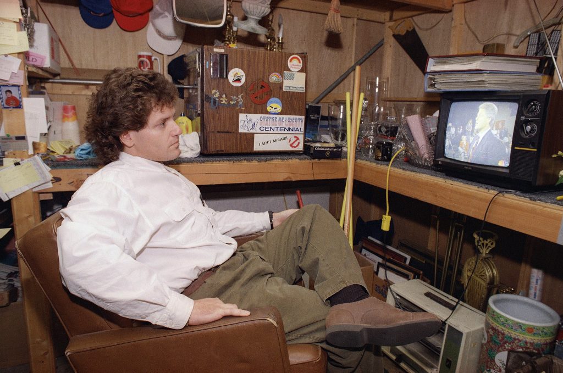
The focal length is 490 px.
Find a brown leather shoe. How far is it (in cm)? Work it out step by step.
Pixel: (376, 324)
Edges: (326, 323), (441, 326)
Apparent size = sqrt((441 - 326)**2 + (326 - 323)**2) = 115 px
True size ~ 27.1 cm
Distance from the camera = focal length * true size / apparent size = 490 * 27.1 / 115 = 115.5 cm
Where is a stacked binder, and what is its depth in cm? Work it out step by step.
Pixel: (482, 73)
Edges: (424, 73), (540, 73)
Apparent size = 540 - 424 = 116 px
True size ~ 34.2 cm
Distance from the camera = focal length * true size / apparent size = 490 * 34.2 / 116 = 144.5 cm
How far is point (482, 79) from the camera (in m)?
1.425
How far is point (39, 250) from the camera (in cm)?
105.5
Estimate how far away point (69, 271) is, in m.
1.026
